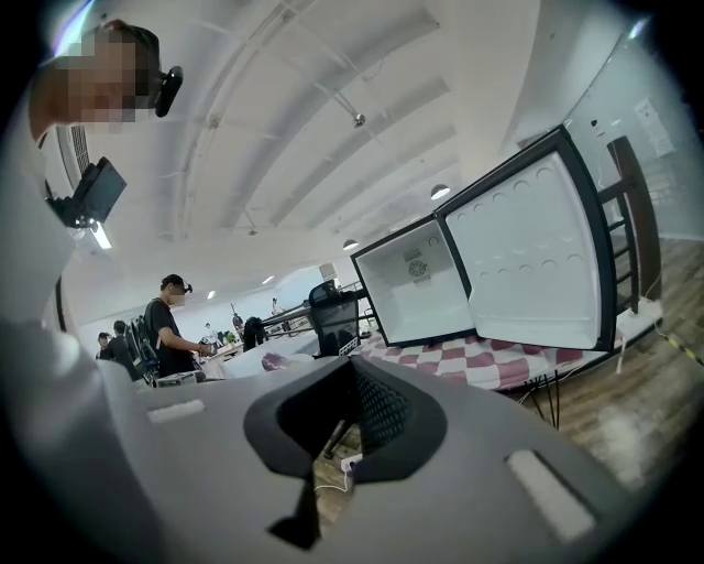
Query: From the camera, how far is the fridge at pixel (424, 280)? (Unit: inches) Number only.
Result: 32.8
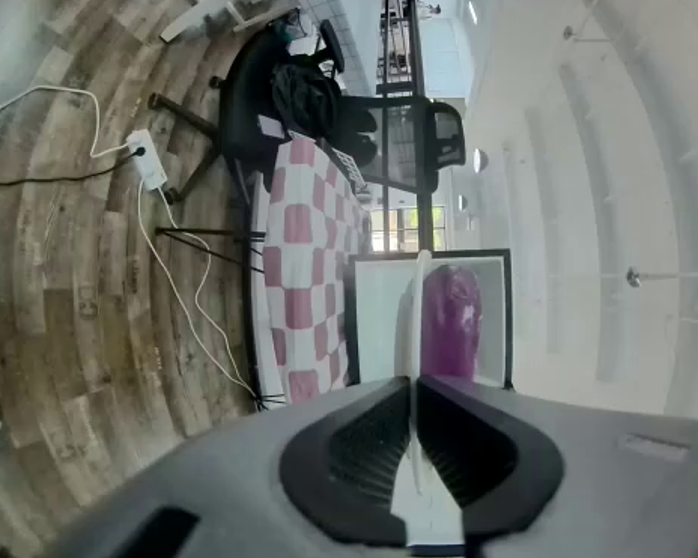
Query: From the camera, how far is pixel (387, 298)? (Unit: inches) Number only.
Result: 25.8
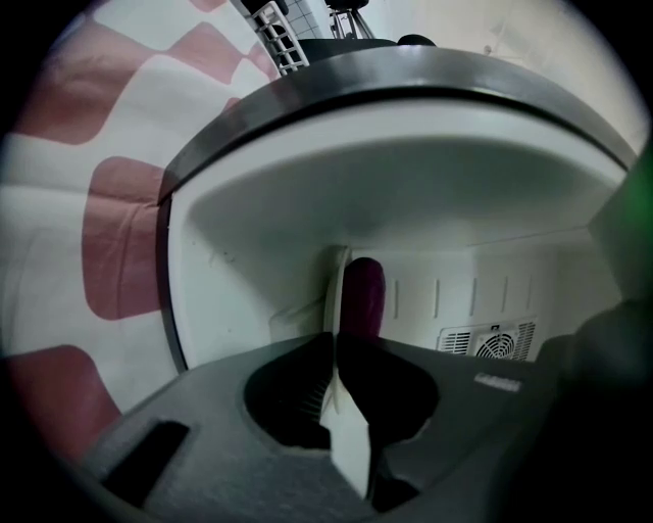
Query: From the camera, how far is the eggplant at pixel (364, 295)? (Unit: inches) Number only.
Result: 5.7
